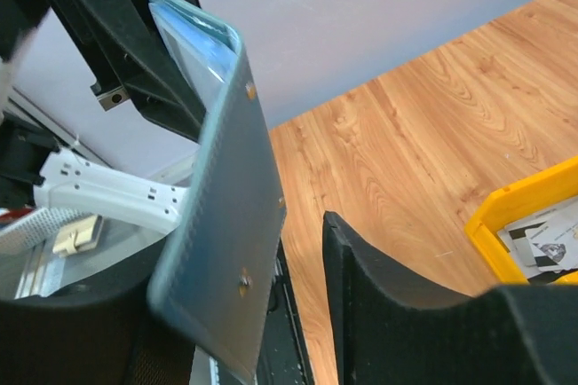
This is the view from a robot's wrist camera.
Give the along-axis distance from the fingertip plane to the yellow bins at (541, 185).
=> ~18.3 centimeters.
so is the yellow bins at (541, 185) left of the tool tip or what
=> No.
